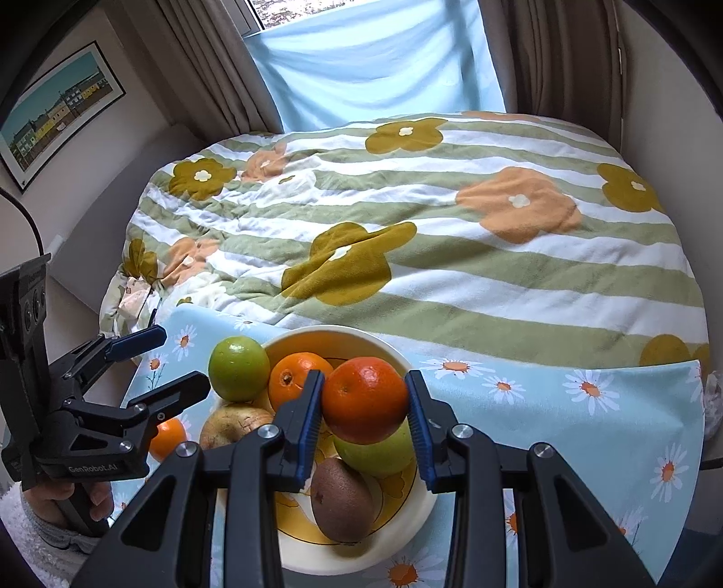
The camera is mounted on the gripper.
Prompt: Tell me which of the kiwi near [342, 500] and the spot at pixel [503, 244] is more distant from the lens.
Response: spot at pixel [503, 244]

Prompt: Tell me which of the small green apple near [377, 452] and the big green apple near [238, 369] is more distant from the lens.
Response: big green apple

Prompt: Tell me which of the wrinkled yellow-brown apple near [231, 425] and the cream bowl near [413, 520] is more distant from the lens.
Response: wrinkled yellow-brown apple

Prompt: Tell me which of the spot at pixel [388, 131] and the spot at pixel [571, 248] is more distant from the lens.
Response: spot at pixel [388, 131]

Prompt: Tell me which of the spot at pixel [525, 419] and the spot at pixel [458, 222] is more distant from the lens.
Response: spot at pixel [458, 222]

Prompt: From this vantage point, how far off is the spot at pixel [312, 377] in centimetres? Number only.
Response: 11.1

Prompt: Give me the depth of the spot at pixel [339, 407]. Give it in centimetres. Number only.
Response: 9.6

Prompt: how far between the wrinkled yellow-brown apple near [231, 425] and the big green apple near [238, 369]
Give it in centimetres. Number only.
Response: 4.3

